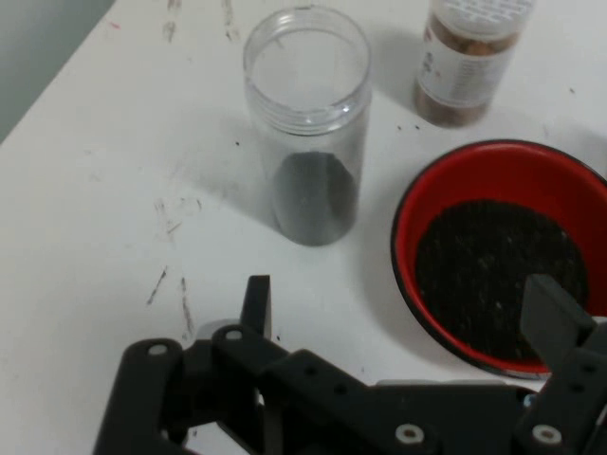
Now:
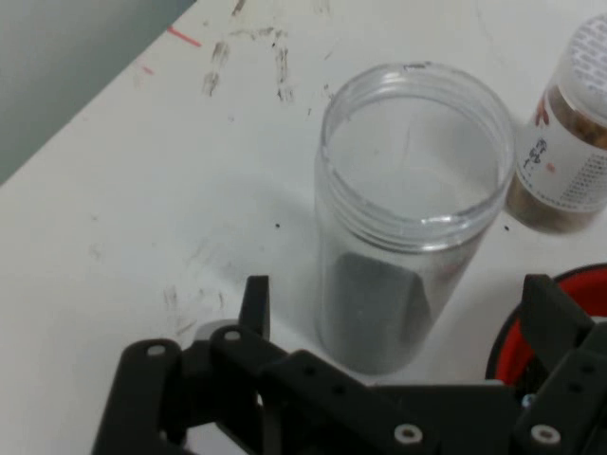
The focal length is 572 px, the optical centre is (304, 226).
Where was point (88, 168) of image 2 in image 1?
[77, 112]
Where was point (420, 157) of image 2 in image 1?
[313, 71]
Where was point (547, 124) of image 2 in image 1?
[430, 40]
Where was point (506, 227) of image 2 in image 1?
[417, 127]
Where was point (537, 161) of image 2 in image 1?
[429, 70]
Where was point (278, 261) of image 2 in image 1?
[240, 171]
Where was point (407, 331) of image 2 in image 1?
[333, 203]
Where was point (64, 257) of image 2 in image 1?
[70, 185]
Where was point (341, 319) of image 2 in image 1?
[285, 199]
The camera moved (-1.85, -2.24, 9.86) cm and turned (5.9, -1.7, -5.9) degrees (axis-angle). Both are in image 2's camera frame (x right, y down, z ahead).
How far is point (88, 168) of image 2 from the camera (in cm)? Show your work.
In image 1: (77, 112)
Lens distortion: small
Without the rotation = (77, 112) rotated by (-5.9, 1.7, 5.9) degrees = (110, 152)
Shift in x = 110 - 88 = 22 px
Pixels from centre = 110 - 304 = -194 px
Depth = (focal length · move right - pixels from centre · move ahead) / shift = (572 · (-1.85) - (-194) · 9.86) / 22 = (-1058.2 - (-1912.84)) / 22 = 854.64 / 22 = 38.8 cm
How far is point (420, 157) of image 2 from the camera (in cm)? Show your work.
In image 1: (313, 71)
Lens distortion: small
Without the rotation = (313, 71) rotated by (-5.9, 1.7, 5.9) degrees = (342, 135)
Shift in x = 342 - 420 = -78 px
Pixels from centre = 342 - 304 = 38 px
Depth = (focal length · move right - pixels from centre · move ahead) / shift = (572 · (-1.85) - 38 · 9.86) / (-78) = (-1058.2 - 374.68) / (-78) = -1432.88 / (-78) = 18.4 cm
